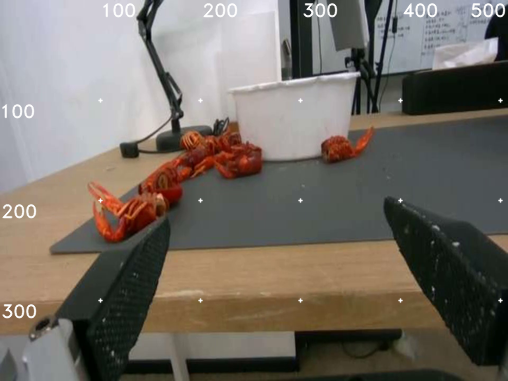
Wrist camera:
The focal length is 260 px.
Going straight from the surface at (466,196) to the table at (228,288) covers 233 mm.
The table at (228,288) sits 174 mm from the camera.
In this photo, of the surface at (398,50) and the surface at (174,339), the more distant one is the surface at (398,50).
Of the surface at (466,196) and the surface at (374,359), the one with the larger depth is the surface at (374,359).
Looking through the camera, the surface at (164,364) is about 1103 mm away.
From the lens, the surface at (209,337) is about 1058 mm away.
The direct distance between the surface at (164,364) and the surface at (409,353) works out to 1023 mm.
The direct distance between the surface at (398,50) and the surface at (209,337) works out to 2436 mm.
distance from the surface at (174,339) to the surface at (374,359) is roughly 813 mm
